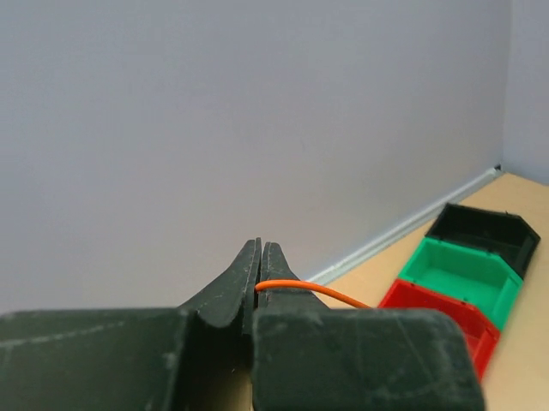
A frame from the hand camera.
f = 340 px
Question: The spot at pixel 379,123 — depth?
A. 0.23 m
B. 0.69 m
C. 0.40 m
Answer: B

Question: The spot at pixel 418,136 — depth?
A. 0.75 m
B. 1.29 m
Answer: A

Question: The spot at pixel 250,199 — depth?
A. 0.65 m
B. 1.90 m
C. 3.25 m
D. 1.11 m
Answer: A

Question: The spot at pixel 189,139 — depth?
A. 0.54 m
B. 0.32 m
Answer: A

